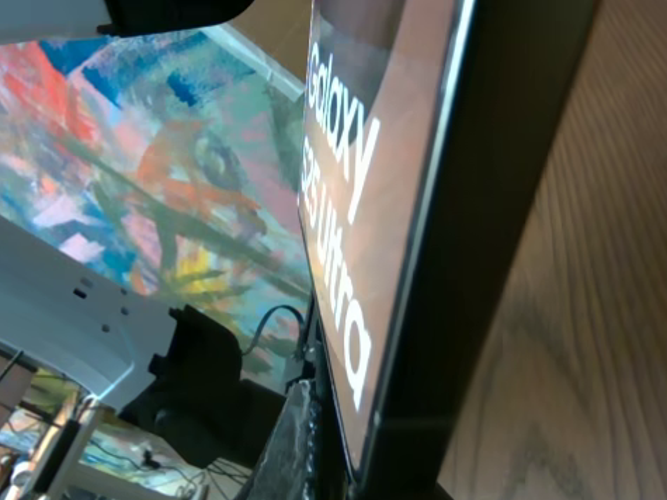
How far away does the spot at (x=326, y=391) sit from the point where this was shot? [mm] About 84 millimetres
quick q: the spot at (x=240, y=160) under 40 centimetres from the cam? No
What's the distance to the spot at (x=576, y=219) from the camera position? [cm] About 30.3 centimetres
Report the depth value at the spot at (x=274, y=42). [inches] About 28.4 inches
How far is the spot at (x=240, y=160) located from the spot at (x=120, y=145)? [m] About 0.259 metres
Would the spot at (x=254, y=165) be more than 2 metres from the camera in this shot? No
